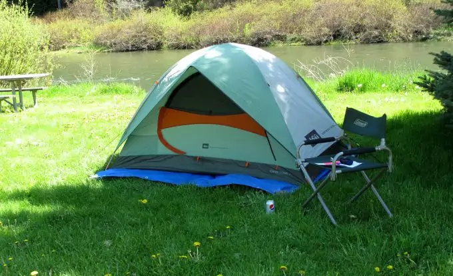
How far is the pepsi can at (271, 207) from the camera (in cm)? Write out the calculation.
Edges: (270, 200), (270, 213)
Actual size ≈ 9.7 cm
Apparent size = 213 - 200 = 13 px
Focal length ≈ 450 px
Distance from the camera = focal length × actual size / apparent size = 450 × 9.7 / 13 = 335.8 cm
